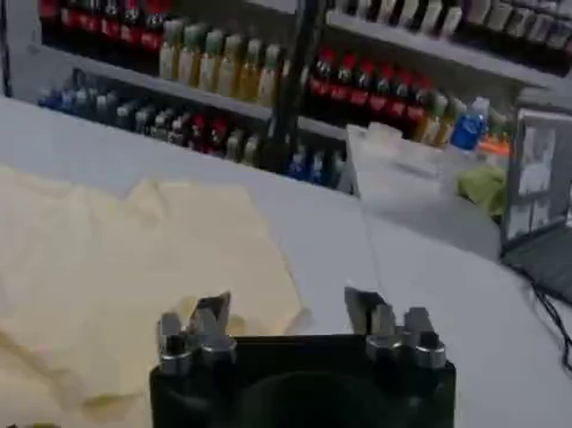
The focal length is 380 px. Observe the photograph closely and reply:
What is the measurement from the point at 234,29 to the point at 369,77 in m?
0.607

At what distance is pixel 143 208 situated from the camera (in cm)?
48.0

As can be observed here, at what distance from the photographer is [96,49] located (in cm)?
133.2

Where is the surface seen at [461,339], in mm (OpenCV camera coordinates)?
(197, 140, 424)

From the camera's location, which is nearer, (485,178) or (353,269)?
(353,269)

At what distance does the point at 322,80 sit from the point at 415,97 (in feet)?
1.123

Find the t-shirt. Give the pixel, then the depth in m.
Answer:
(55,268), 0.355 m

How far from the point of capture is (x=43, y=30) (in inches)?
51.73

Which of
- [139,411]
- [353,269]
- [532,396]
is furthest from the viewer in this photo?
[353,269]

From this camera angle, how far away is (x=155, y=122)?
1.416 meters

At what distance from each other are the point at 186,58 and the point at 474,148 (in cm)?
96.9

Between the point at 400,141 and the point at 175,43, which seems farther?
the point at 175,43

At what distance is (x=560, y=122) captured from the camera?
2.361ft

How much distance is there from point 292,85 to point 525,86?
1.088 m

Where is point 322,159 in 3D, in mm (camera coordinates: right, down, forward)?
(142, -214, 1519)

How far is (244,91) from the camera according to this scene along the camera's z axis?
136.2 cm

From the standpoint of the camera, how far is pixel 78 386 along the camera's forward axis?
267 millimetres

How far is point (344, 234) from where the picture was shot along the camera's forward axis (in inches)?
22.14
